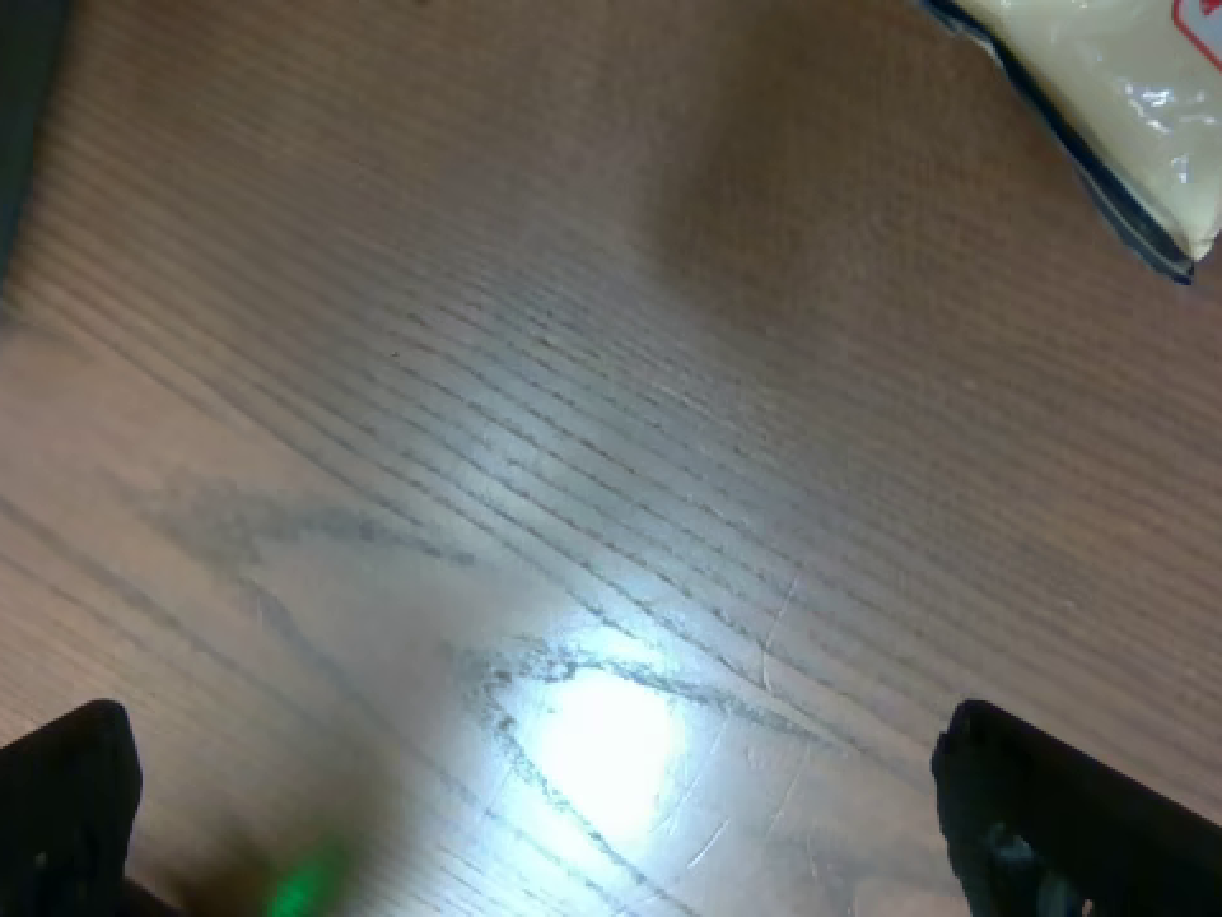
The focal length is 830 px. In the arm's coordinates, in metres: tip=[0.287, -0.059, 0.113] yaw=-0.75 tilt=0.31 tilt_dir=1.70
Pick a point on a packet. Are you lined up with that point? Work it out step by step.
Packet: pixel (1174, 87)
Spot straight below the gripper: (641, 467)
Gap right in the image ≈ 0.087 m
Gap up in the image ≈ 0.081 m
Image right, in the arm's axes = (cos(yaw), sin(yaw)) = (cos(-0.75), sin(-0.75)) = (0.732, -0.682)
Image up, in the arm's axes = (-sin(yaw), cos(yaw)) = (0.682, 0.732)
Move = gap right · image right + gap up · image up = 0.087 · (0.732, -0.682) + 0.081 · (0.682, 0.732) = (0.119, 0.000) m
Target = tip + move = (0.287, -0.059) + (0.119, 0.000) = (0.406, -0.059) m
Length of the move = √(0.119² + 0.000²) = 0.119 m
Lined up (within 0.02 m)? 0.119 ≥ 0.02, so no
